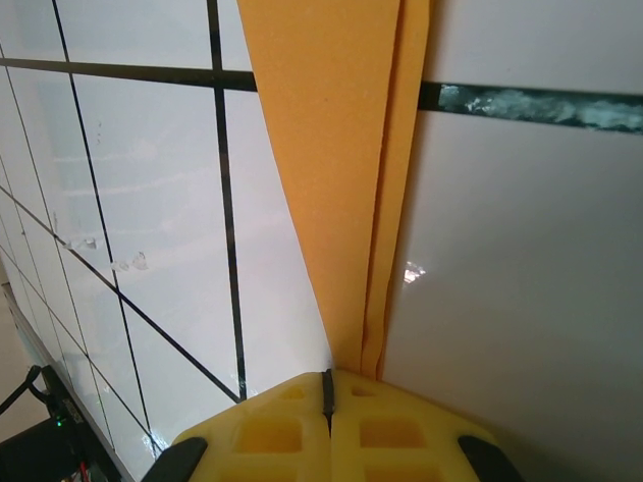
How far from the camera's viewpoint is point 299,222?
0.08m

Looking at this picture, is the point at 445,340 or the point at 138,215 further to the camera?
the point at 138,215

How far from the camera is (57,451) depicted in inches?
15.33

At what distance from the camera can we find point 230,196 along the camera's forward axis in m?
0.10

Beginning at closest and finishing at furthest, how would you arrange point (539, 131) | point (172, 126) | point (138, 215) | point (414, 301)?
1. point (539, 131)
2. point (414, 301)
3. point (172, 126)
4. point (138, 215)

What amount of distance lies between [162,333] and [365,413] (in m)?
0.12

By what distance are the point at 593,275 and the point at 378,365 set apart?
0.04m

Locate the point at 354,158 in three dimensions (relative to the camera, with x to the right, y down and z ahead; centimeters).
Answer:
(0.6, -1.4, 6.8)

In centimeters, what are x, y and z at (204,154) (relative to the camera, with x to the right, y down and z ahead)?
(-3.0, -2.2, 10.5)

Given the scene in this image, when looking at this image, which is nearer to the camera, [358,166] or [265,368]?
[358,166]

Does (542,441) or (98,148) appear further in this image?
(98,148)

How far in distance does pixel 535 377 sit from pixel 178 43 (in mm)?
104

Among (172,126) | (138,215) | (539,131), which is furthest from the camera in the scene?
(138,215)

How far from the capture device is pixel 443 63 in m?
0.06

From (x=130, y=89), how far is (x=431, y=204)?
105 mm

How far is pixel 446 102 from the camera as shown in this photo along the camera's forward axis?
0.06 m

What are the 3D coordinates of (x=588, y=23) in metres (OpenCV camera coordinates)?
(0.029, -0.024, 0.044)

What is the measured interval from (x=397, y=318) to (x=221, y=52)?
0.07m

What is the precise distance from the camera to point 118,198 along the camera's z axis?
0.16 meters

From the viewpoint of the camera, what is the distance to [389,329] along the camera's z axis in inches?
3.05

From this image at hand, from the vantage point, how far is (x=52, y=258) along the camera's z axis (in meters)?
0.28

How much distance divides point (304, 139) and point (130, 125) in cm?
8.4

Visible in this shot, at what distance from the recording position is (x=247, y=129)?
9.0 centimetres
